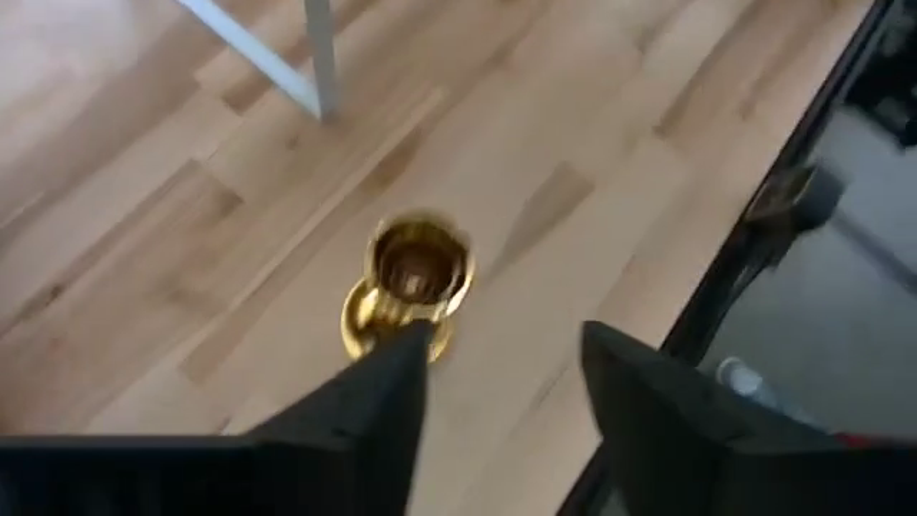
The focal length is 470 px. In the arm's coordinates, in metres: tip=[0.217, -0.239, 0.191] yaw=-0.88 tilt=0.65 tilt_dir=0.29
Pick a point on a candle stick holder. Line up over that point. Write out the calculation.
Candle stick holder: pixel (404, 288)
Where the gripper would land: (393, 364)
Offset right in the image ≈ 0.004 m
Offset up in the image ≈ 0.045 m
Image right, in the arm's axes = (cos(yaw), sin(yaw)) = (cos(-0.88), sin(-0.88)) = (0.637, -0.771)
Image up, in the arm's axes = (-sin(yaw), cos(yaw)) = (0.771, 0.637)
Move = offset right * image right + offset up * image up = 0.004 * (0.637, -0.771) + 0.045 * (0.771, 0.637) = (0.037, 0.026) m
Goal = tip + move = (0.217, -0.239) + (0.037, 0.026) = (0.254, -0.213) m
Distance to move = sqrt(0.037^2 + 0.026^2) = 0.045 m
Lined up before moving (within 0.02 m)? 0.045 >= 0.02, so no
